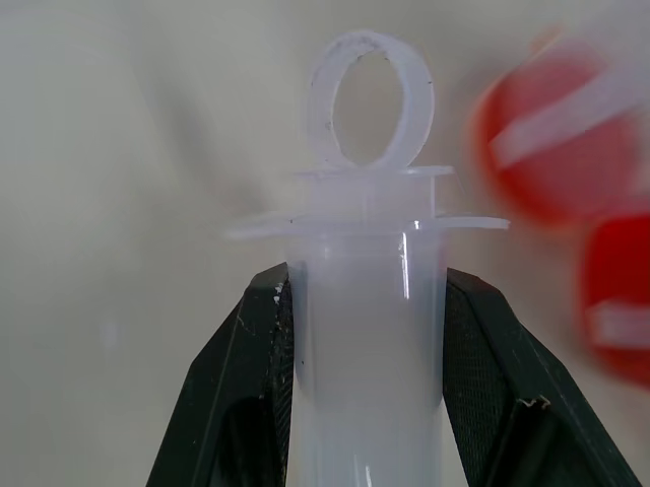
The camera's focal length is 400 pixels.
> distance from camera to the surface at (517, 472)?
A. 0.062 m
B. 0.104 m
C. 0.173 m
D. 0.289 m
A.
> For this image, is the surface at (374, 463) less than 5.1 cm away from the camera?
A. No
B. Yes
A.
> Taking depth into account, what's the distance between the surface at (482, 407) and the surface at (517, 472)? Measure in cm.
1.0 cm
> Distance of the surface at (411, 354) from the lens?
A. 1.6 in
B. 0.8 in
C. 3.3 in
C.
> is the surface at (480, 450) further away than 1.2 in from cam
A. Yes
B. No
A.
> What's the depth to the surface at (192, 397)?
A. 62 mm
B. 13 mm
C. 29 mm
A.
